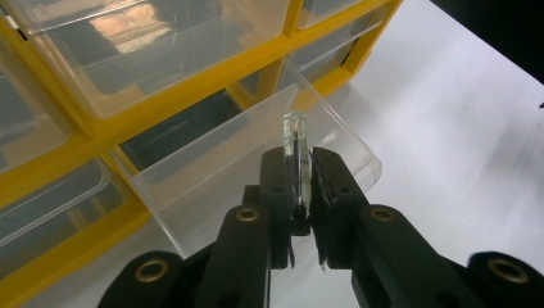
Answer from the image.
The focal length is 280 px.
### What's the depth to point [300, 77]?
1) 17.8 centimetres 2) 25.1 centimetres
1

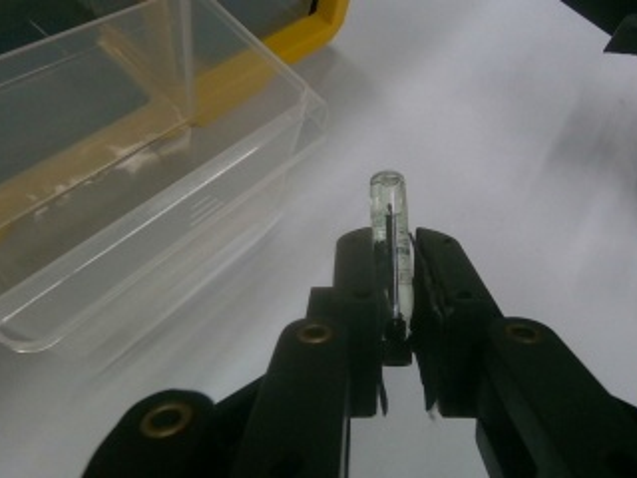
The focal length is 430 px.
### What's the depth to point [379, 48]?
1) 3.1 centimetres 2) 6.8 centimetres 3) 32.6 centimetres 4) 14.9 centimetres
3

